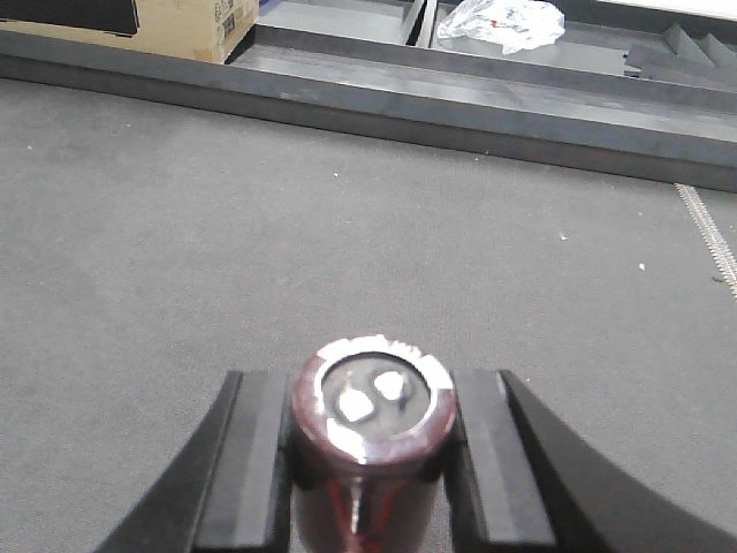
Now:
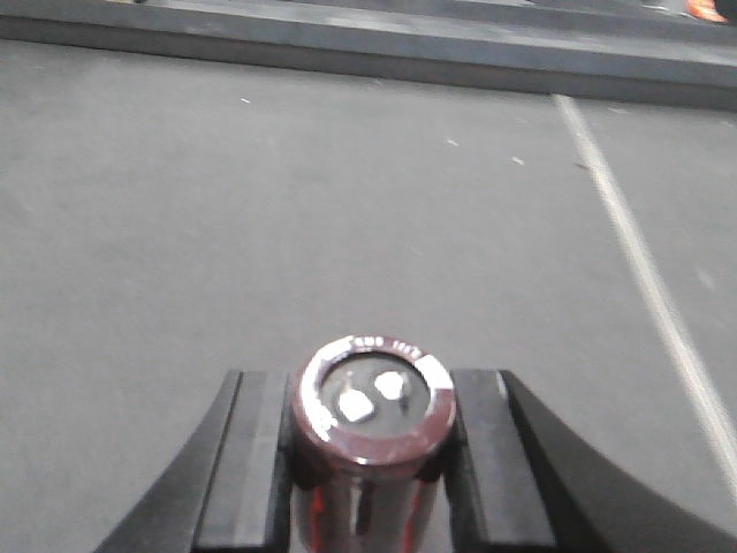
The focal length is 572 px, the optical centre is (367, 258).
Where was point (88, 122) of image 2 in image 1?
[173, 191]
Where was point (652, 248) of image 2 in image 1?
out of view
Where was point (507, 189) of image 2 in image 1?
[626, 299]
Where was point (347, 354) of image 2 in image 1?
moved
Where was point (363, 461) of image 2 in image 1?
moved
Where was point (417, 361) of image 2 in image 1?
moved
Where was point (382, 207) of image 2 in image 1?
[482, 314]
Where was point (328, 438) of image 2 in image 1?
moved
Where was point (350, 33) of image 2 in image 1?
[452, 107]
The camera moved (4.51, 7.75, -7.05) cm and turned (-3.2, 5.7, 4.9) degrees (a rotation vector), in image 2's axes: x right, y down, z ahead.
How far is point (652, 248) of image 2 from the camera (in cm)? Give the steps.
Match in image 1: out of view, so can't triangulate
Estimated depth ≈ 69.4 cm
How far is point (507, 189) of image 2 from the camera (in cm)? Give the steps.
Match in image 1: (626, 299)
Lens distortion: small
Without the rotation = (626, 299) rotated by (3.2, -5.7, -4.9) degrees = (561, 247)
Shift in y = 247 - 189 = 58 px
Pixels from centre = 247 - 258 = -11 px
Depth = (focal length * move down - pixels from centre * move ahead) / shift = (572 * 7.75 - (-11) * (-7.05)) / 58 = (4433 - 77.55) / 58 = 4355.45 / 58 = 75.1 cm
